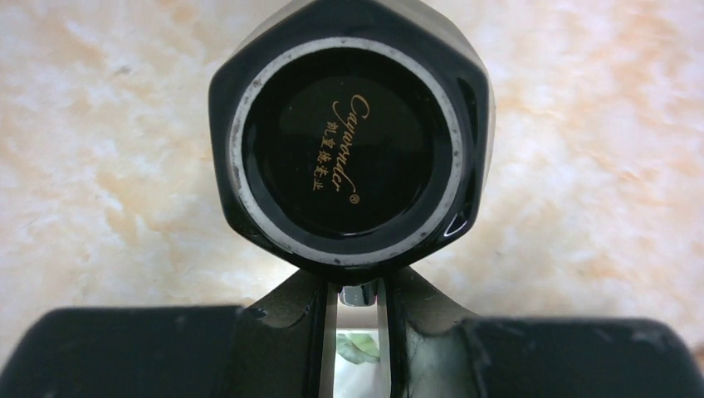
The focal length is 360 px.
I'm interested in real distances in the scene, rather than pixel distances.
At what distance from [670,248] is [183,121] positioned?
0.46 m

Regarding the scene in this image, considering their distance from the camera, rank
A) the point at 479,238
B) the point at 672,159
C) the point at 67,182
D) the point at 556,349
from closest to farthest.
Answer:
the point at 556,349 < the point at 67,182 < the point at 479,238 < the point at 672,159

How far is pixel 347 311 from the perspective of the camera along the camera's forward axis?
284mm

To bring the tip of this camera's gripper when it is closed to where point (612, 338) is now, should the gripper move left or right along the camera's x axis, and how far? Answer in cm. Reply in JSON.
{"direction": "right", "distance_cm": 2.3}

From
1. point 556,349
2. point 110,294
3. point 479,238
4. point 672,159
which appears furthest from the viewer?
point 672,159

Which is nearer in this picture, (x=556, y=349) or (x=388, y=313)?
(x=556, y=349)

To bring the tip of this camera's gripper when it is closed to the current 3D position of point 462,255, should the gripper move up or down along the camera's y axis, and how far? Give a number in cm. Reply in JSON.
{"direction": "down", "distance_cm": 2.8}

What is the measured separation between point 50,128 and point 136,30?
75 mm

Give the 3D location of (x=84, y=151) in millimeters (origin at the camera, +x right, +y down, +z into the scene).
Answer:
(-163, -28, 211)

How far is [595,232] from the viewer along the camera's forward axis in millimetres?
332

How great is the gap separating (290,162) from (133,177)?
0.599 feet

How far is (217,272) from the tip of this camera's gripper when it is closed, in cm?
14.5

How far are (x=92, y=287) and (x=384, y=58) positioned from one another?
0.831ft

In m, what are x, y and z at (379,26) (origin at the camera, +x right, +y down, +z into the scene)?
(0.005, -0.037, 0.077)

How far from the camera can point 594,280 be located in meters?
0.35

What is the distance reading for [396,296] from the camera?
0.09 meters

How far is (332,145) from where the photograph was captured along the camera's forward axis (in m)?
0.09

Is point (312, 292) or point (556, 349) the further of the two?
point (312, 292)

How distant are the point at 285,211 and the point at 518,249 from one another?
0.28 meters

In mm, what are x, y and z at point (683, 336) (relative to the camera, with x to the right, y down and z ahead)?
(375, 158, 409)

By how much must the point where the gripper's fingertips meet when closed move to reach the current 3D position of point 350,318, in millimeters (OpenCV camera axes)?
(-6, 76, 136)

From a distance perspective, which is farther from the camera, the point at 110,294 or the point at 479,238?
the point at 479,238

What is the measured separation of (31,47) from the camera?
0.19 m

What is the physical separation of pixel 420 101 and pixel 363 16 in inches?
0.87

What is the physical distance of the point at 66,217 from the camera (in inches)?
8.57

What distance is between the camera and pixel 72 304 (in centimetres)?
23.2

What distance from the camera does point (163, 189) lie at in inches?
8.97
